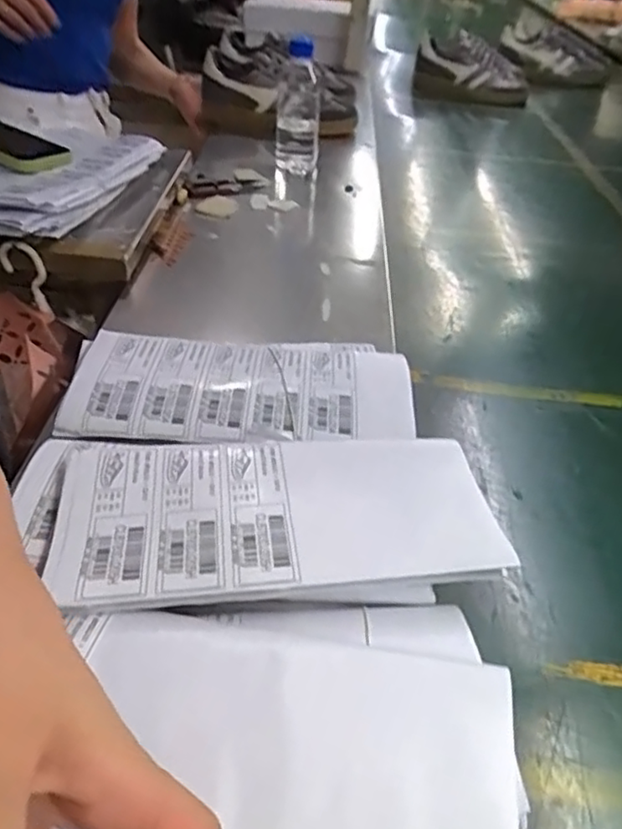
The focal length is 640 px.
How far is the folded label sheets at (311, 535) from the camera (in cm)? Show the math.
Opposite edges: (45, 562), (517, 553)
Real span ≈ 28.6 cm
Span in pixels = √((517 - 45)² + (562 - 553)²) = 472 px
Distance from the camera = focal length · real span / span in pixels = 640 · 28.6 / 472 = 38.8 cm
